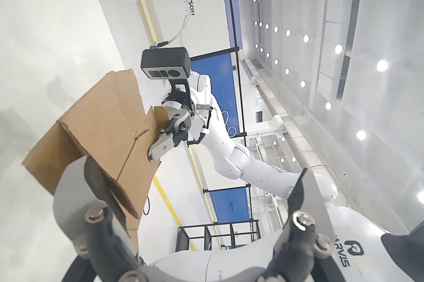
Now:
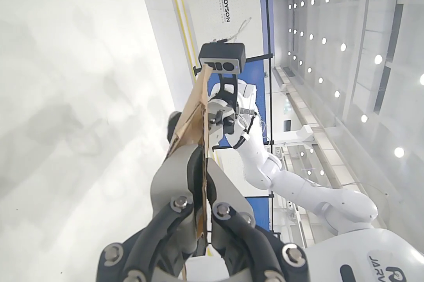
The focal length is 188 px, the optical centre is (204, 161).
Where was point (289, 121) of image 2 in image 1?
[260, 113]
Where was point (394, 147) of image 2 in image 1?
[356, 131]
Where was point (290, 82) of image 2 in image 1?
[258, 74]
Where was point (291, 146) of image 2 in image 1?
[264, 136]
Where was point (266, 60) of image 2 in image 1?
[233, 53]
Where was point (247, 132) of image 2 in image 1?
[205, 127]
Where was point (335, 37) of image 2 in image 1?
[298, 29]
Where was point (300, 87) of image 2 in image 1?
[268, 78]
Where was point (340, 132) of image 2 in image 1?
[308, 120]
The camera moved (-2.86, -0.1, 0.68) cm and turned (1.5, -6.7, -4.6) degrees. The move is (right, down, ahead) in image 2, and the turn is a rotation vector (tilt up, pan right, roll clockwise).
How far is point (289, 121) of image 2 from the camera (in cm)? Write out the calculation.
Match in image 1: (260, 113)
Lens distortion: small
Corrected for the turn = (260, 113) rotated by (-1.5, 6.7, 4.6) degrees = (288, 122)
Disparity in x = 288 − 289 = -1 px, too small to triangulate
Depth ≈ 632.4 cm
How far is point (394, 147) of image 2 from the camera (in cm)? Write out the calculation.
Match in image 1: (356, 131)
Lens distortion: too large to triangulate
Depth ≈ 374.9 cm
